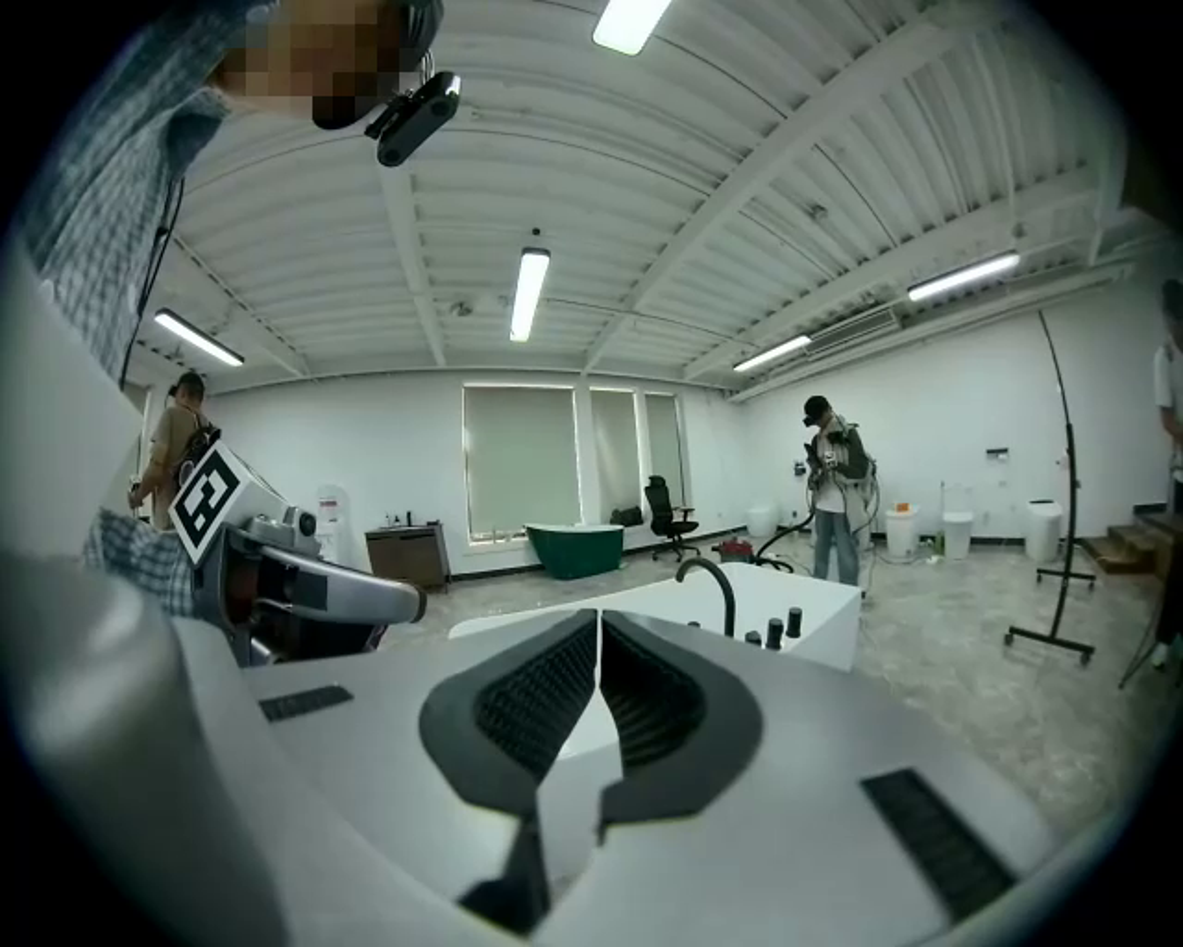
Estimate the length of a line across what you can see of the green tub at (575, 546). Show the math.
Real size ≈ 107.7 cm
Opposite edges: (535, 552), (621, 552)
Apparent size = 621 - 535 = 86 px
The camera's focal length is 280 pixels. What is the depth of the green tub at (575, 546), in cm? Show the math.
Distance = focal length * real size / apparent size = 280 * 107.7 / 86 = 350.7 cm
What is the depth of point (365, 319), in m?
2.168
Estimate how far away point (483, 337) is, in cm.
304.1
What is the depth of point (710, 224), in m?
1.427
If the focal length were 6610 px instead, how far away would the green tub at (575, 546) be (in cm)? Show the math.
Distance = focal length * real size / apparent size = 6610 * 107.7 / 86 = 8277.9 cm
